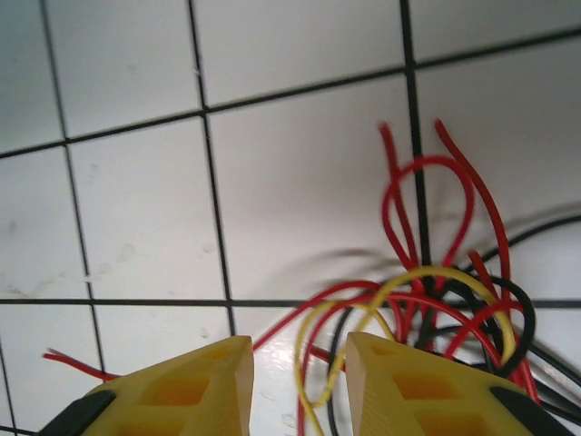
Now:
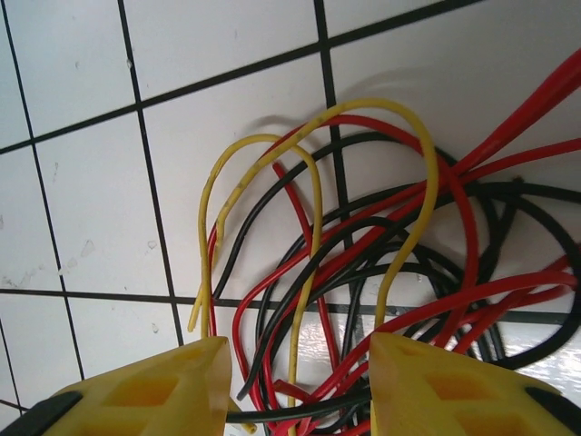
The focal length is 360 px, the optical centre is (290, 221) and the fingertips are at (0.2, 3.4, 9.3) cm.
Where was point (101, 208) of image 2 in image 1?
[147, 212]
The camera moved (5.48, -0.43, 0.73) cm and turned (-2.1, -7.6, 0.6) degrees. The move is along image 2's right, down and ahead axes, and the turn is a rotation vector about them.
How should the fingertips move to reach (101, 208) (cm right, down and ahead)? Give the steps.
Same point in image 1: (147, 212)
Lens distortion: small
Without the rotation = (147, 212) rotated by (2.1, 7.6, -0.6) degrees = (200, 201)
Shift in x = 200 - 101 = 99 px
Pixels from centre = 200 - 290 = -90 px
Depth = (focal length * move right - pixels from centre * move ahead) / shift = (360 * 5.48 - (-90) * 0.73) / 99 = (1972.8 - (-65.7)) / 99 = 2038.5 / 99 = 20.6 cm
Right of the camera = (x - centre x) * depth / focal length = (101 - 290) * 20.6 / 360 = -10.8 cm
Down from the camera = (y - centre y) * depth / focal length = (208 - 221) * 20.6 / 360 = -0.7 cm
Offset = (right, down, depth) - fingertips = (-10.8, -0.7, 20.6) - (0.2, 3.4, 9.3) = (-11.0, -4.1, 11.3) cm
Between the fingers? no
